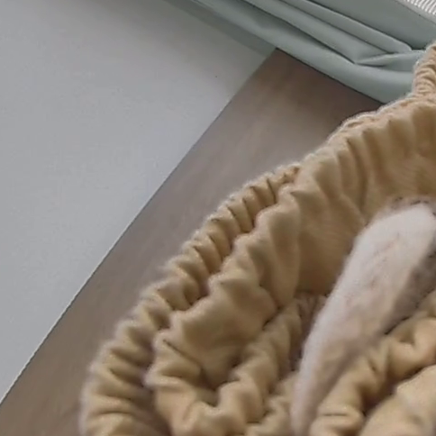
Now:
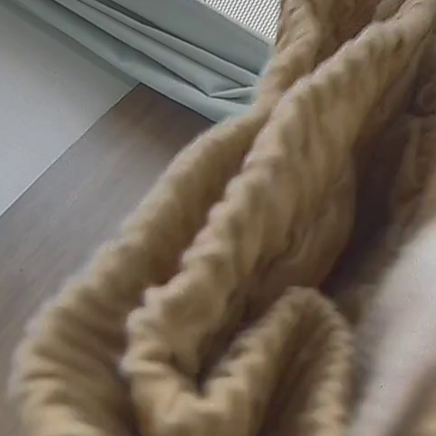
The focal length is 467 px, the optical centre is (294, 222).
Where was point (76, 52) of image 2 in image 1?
[204, 22]
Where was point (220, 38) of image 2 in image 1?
[362, 4]
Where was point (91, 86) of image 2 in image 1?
[228, 56]
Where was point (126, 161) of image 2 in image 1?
[273, 129]
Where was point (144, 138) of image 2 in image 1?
[288, 105]
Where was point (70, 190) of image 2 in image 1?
[224, 160]
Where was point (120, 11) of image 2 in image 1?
out of view
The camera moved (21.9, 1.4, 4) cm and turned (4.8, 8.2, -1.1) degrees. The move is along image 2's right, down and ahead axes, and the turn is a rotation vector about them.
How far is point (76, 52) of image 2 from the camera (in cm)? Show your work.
Same point in image 1: (204, 22)
Lens distortion: too large to triangulate
Depth ≈ 135.7 cm
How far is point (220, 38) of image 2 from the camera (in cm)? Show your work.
Same point in image 1: (362, 4)
Lens distortion: too large to triangulate
Depth ≈ 116.9 cm
